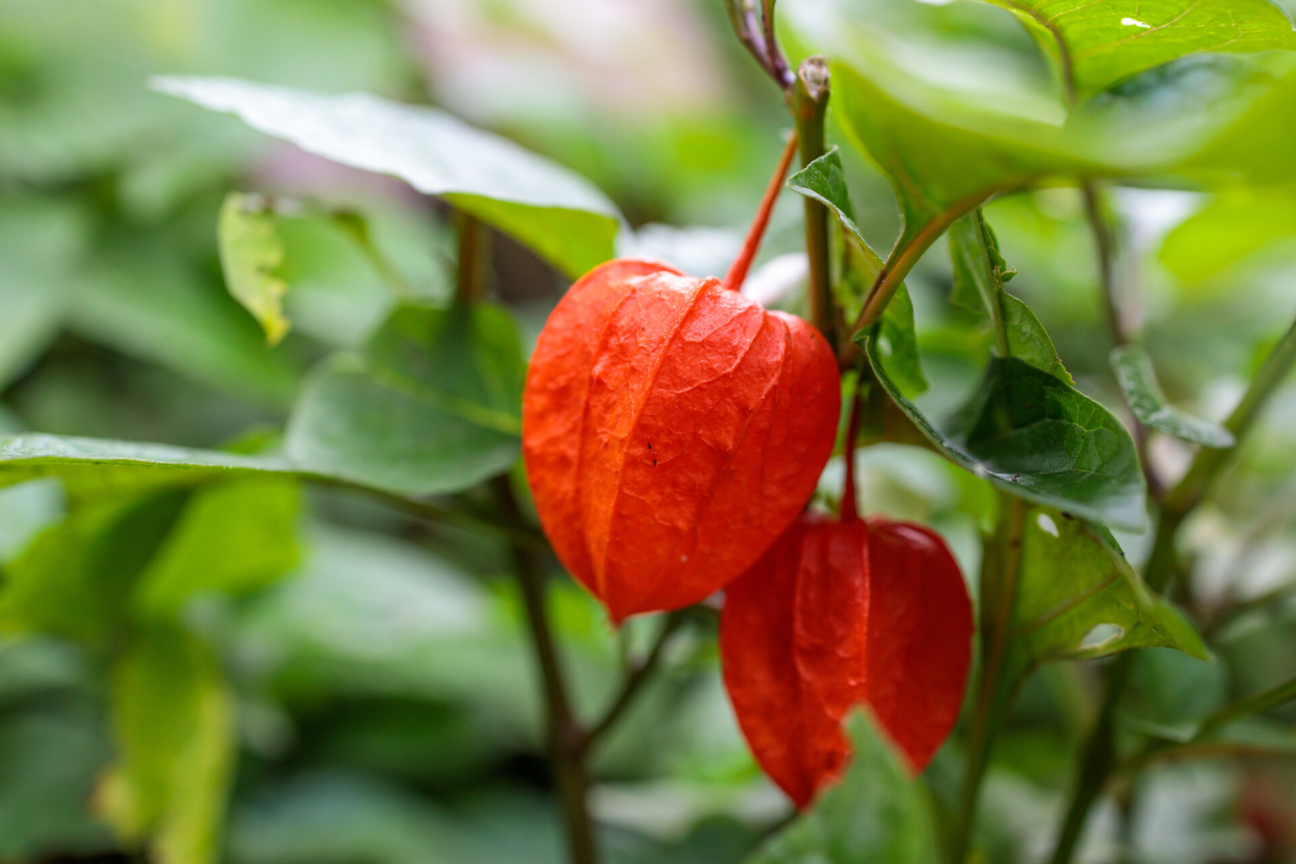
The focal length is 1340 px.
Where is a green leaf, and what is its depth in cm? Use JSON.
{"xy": [429, 160], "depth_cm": 22.8}
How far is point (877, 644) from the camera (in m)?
0.19
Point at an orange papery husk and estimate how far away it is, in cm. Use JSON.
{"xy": [670, 432], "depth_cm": 18.0}
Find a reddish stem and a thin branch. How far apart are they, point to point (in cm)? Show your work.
Reddish stem: pixel (761, 221), depth ≈ 19.6 cm
Thin branch: pixel (814, 208), depth ≈ 18.5 cm
Difference across the image ≈ 0.6 cm
Depth difference = 19.6 - 18.5 = 1.1 cm
Distance = √(difference across the image² + depth difference²) = √(0.6² + 1.1²) = 1.3 cm
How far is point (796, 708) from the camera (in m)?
0.20
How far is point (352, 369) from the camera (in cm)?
25.4
